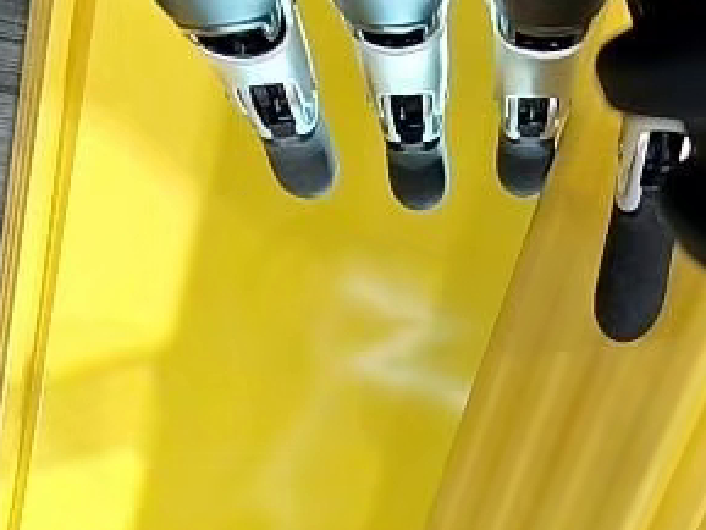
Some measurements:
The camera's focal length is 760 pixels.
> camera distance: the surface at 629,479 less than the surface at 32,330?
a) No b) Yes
b) Yes
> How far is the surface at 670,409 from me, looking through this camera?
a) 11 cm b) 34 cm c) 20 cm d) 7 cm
a) 11 cm
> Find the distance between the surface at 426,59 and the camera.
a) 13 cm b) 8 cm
a) 13 cm
